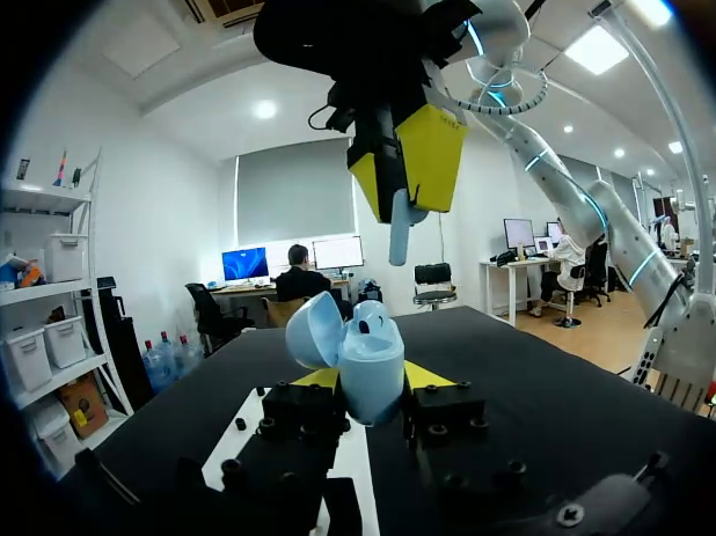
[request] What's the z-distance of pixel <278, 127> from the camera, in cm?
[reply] About 237.5 cm
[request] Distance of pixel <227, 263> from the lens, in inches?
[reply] About 107.8 in
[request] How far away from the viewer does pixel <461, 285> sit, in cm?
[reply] About 271.0 cm
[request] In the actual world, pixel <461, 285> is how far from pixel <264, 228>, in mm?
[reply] About 2521 mm
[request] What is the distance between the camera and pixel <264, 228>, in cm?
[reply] About 291.7 cm
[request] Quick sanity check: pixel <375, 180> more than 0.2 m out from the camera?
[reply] No
